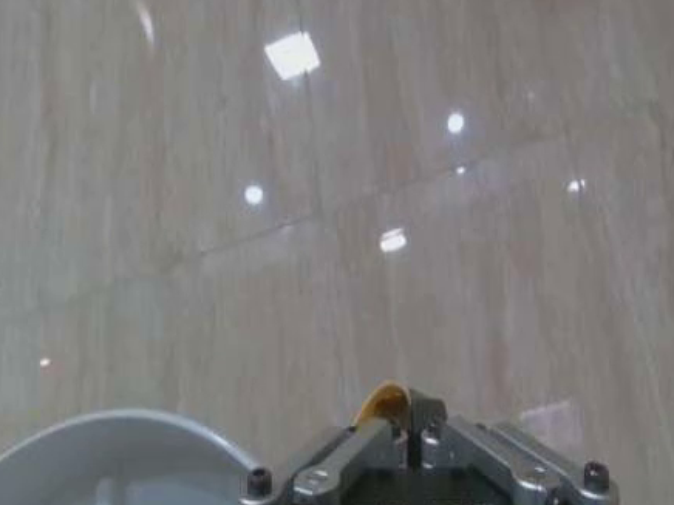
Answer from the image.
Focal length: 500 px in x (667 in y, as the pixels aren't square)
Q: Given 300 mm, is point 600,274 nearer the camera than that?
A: No.
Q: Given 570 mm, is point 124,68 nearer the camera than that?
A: No.
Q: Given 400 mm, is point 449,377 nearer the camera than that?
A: No.
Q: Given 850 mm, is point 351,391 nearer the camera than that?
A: Yes.
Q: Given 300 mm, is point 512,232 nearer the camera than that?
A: No.
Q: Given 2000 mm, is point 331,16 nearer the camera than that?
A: Yes.
